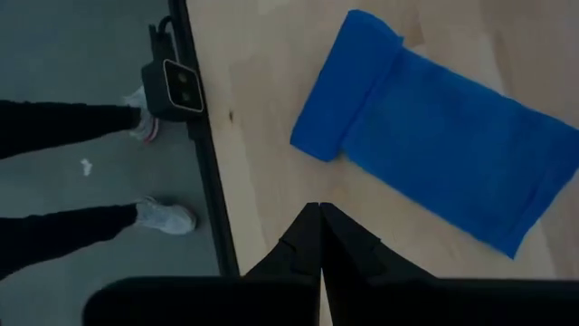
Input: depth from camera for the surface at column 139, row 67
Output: 1.21 m.
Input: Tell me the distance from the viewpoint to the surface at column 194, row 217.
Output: 1.12 m.
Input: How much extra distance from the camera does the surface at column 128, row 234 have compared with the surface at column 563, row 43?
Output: 1.04 m.
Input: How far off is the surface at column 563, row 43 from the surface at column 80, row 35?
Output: 1.68 m.
